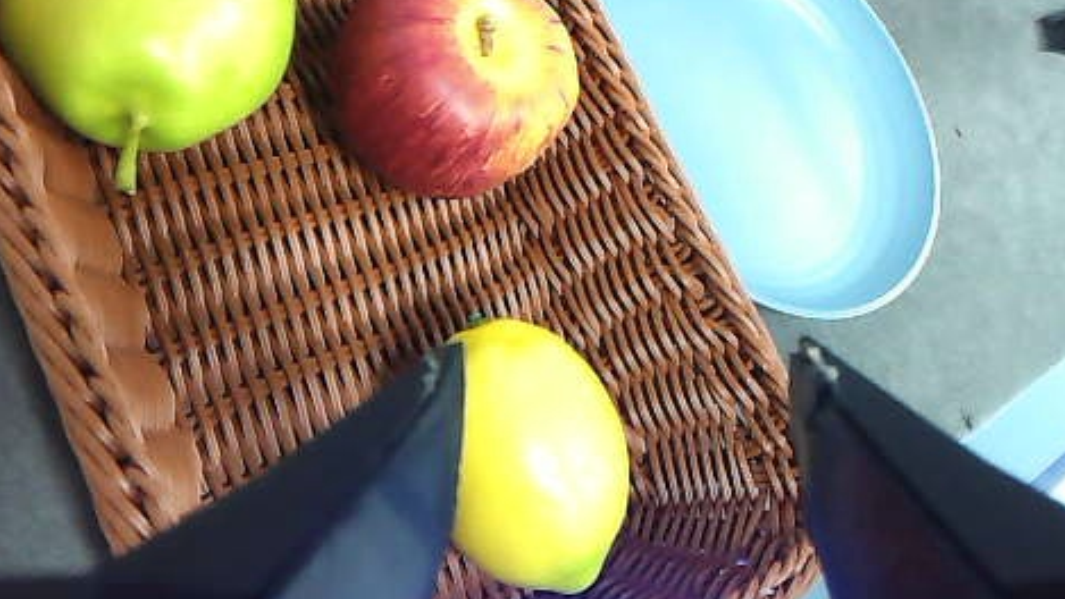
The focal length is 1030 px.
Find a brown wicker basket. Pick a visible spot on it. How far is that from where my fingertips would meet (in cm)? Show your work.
Where the fingertips would meet: pixel (629, 375), depth ≈ 13.3 cm
Brown wicker basket: pixel (212, 314), depth ≈ 29.8 cm
Ahead = object depth - fingertip depth = 29.8 - 13.3 = 16.5 cm
Right of the fingertips ≈ -12.0 cm
Down from the fingertips ≈ 1.6 cm
Total distance = sqrt(ahead^2 + right^2 + down^2) = sqrt(16.5^2 + (-12.0)^2 + 1.6^2) = 20.5 cm
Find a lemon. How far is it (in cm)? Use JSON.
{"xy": [546, 448], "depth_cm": 10.0}
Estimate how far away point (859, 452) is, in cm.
8.9
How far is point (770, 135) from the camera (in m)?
0.48
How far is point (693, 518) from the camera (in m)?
0.09
